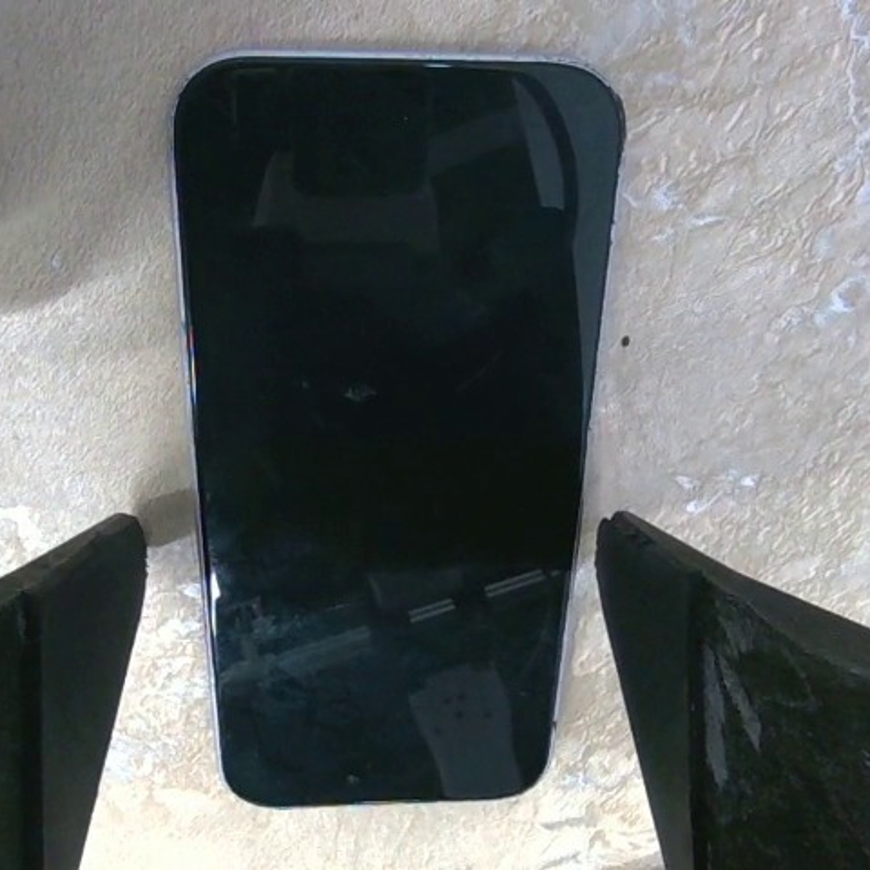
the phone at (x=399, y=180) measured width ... 0.072 metres
